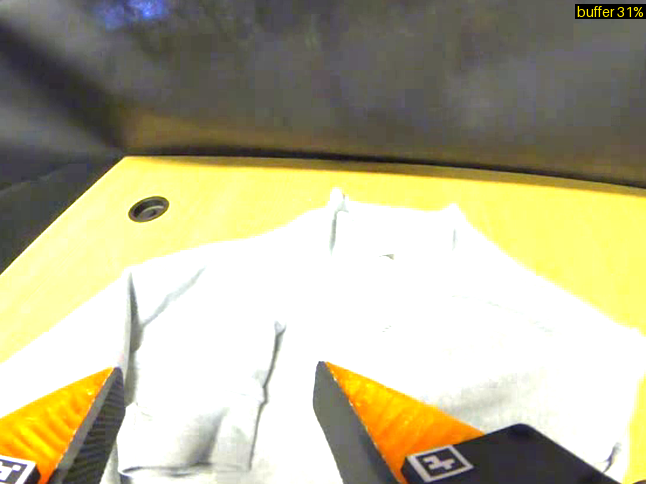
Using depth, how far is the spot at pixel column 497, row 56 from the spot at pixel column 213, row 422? 46.4cm
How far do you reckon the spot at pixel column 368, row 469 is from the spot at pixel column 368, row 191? 39.0cm
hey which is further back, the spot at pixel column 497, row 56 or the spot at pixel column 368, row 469 the spot at pixel column 497, row 56
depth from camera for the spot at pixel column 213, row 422 20.4cm
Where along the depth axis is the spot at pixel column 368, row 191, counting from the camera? 44.9cm
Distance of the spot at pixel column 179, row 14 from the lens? 33.6cm
